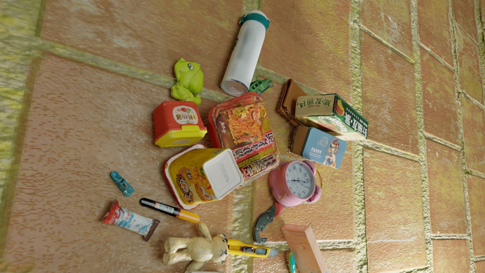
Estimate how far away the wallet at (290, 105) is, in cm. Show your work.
Opposite edges: (294, 81), (289, 123)
True size across the view ≈ 11.6 cm
Size in the image = sqrt((294 - 289)^2 + (123 - 81)^2) = 42 px
Focal length ≈ 350 px
Distance = focal length * true size / size in the image = 350 * 11.6 / 42 = 96.7 cm
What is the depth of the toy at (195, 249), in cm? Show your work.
Opposite edges: (164, 247), (228, 247)
True size across the view ≈ 12.6 cm
Size in the image = 228 - 164 = 64 px
Distance = focal length * true size / size in the image = 350 * 12.6 / 64 = 68.9 cm
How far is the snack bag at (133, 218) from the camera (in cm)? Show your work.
Opposite edges: (108, 209), (154, 231)
True size across the view ≈ 9.2 cm
Size in the image = sqrt((154 - 108)^2 + (231 - 209)^2) = 51 px
Distance = focal length * true size / size in the image = 350 * 9.2 / 51 = 63.1 cm
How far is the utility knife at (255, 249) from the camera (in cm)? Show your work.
Opposite edges: (227, 245), (278, 252)
True size across the view ≈ 11.9 cm
Size in the image = sqrt((278 - 227)^2 + (252 - 245)^2) = 51 px
Distance = focal length * true size / size in the image = 350 * 11.9 / 51 = 81.7 cm
